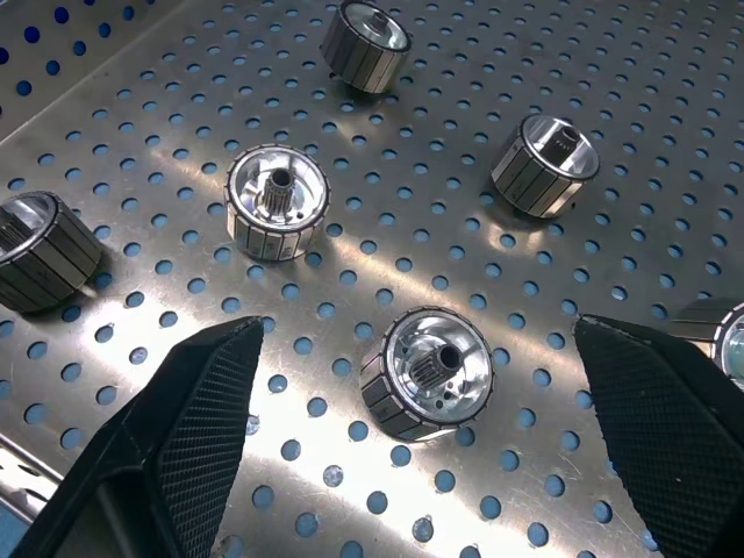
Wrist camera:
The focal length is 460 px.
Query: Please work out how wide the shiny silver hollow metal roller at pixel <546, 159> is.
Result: 4.0 cm.
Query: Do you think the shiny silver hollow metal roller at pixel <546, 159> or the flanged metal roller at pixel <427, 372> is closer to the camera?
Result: The flanged metal roller.
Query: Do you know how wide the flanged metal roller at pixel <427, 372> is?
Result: 4.5 cm.
